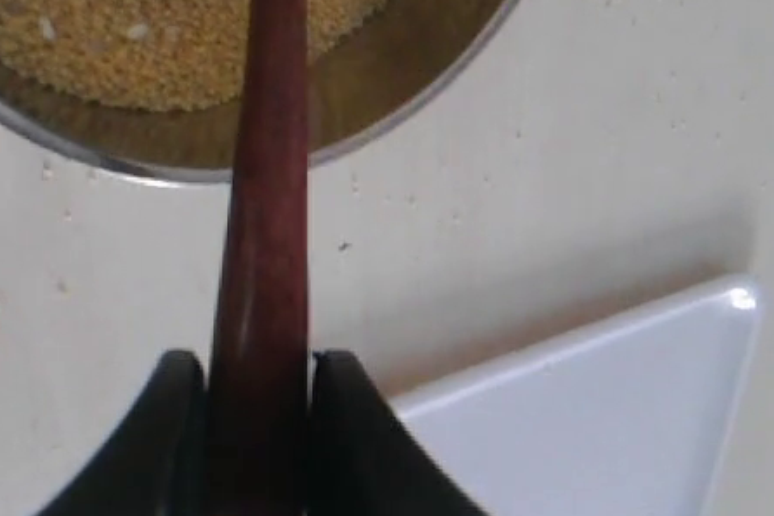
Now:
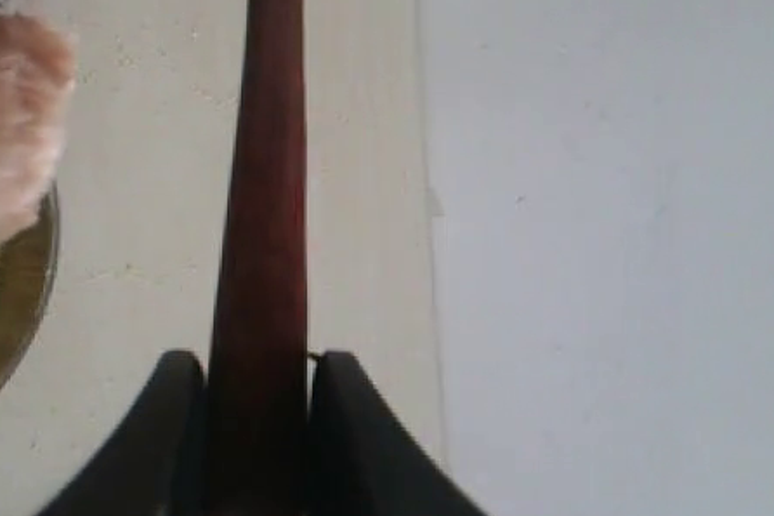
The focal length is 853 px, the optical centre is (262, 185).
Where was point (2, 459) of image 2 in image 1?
[375, 210]
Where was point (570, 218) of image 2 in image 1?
out of view
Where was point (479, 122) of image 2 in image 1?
out of view
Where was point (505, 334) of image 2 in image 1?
out of view
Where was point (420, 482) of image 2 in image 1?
on the gripper
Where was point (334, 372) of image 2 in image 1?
on the gripper
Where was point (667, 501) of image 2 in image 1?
out of view
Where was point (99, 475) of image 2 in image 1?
on the gripper
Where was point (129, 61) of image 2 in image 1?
out of view
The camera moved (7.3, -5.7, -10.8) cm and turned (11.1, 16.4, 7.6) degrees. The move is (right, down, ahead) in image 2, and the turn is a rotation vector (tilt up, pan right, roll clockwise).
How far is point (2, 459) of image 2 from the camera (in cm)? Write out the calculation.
Match in image 1: (375, 210)
Lens distortion: small
Without the rotation = (375, 210) rotated by (-11.1, -16.4, -7.6) degrees = (143, 380)
Disparity in x = 143 − 2 = 141 px
Pixels from centre = 143 − 262 = -119 px
Depth = (focal length × move right − pixels from centre × move ahead) ÷ disparity = (853 × 7.3 − (-119) × (-10.8)) ÷ 141 = (6226.9 − 1285.2) ÷ 141 = 4941.7 ÷ 141 = 35.0 cm
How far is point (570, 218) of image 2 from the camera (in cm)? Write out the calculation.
Match in image 1: out of view, so can't triangulate
Depth ≈ 52.2 cm
